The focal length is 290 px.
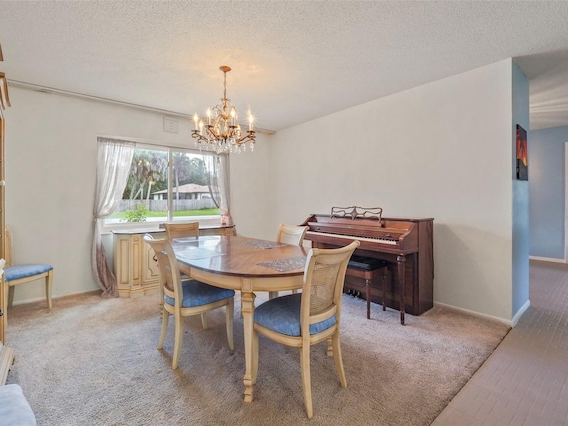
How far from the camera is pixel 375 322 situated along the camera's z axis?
114 inches

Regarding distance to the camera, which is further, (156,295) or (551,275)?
(551,275)

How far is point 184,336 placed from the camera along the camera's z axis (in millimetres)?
2601

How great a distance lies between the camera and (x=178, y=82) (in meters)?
3.25

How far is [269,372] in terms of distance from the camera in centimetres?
205

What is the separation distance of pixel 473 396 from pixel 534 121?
517 cm

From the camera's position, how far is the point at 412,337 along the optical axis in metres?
2.57

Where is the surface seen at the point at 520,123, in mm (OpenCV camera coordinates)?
(2396, -907, 2990)

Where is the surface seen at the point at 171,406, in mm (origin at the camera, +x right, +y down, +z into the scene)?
(-657, 1130, 1708)

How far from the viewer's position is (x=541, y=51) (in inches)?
104

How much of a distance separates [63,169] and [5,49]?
1.45 metres

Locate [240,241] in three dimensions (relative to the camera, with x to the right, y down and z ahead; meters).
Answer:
(-0.45, 0.29, 3.01)

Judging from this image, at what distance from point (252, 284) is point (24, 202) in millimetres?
3351

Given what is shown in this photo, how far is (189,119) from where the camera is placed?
4.61 metres

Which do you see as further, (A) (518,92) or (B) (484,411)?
(A) (518,92)

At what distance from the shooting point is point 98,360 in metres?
2.20

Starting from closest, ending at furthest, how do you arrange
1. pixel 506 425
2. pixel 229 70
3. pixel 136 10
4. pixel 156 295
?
1. pixel 506 425
2. pixel 136 10
3. pixel 229 70
4. pixel 156 295

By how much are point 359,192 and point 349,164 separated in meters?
0.44

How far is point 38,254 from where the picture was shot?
11.5 feet

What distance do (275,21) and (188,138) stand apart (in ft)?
9.41

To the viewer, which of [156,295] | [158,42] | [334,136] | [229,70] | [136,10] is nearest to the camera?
[136,10]

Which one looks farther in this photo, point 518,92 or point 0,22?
point 518,92

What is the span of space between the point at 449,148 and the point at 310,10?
212 centimetres
